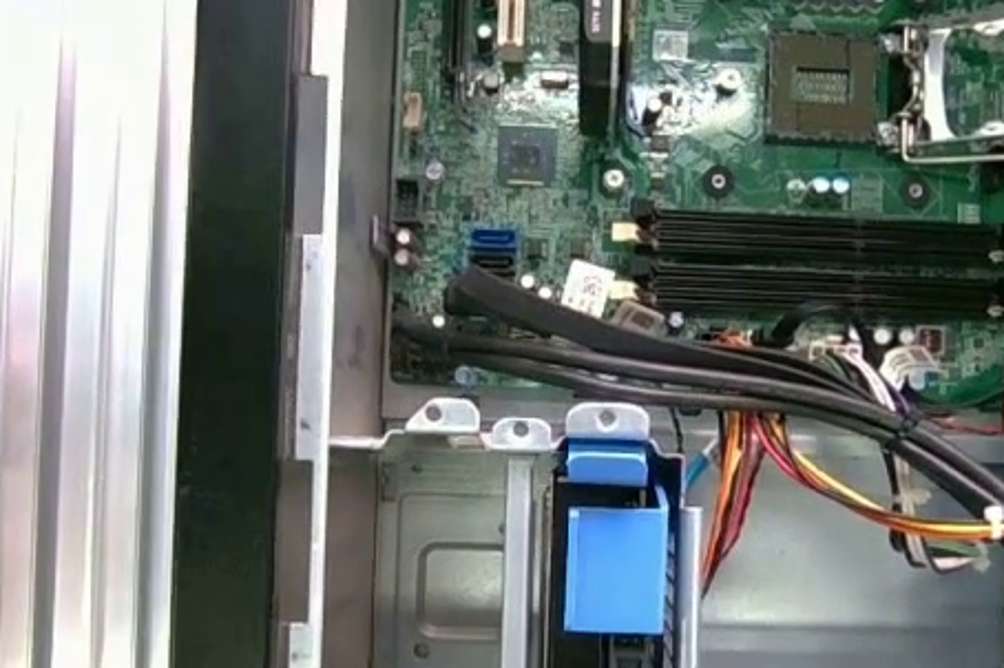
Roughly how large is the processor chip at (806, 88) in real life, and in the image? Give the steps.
True span: about 4.1 cm
Opposite edges: (768, 88), (876, 88)
Apparent span = 876 - 768 = 108 px
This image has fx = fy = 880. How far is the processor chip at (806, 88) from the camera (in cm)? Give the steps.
Distance from the camera = focal length * true span / apparent span = 880 * 4.1 / 108 = 33.4 cm
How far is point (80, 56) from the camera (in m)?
0.337
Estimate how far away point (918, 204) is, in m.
0.329
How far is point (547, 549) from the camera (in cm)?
19.1
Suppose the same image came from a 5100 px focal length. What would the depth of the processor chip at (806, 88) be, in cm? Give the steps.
Distance from the camera = focal length * true span / apparent span = 5100 * 4.1 / 108 = 193.6 cm
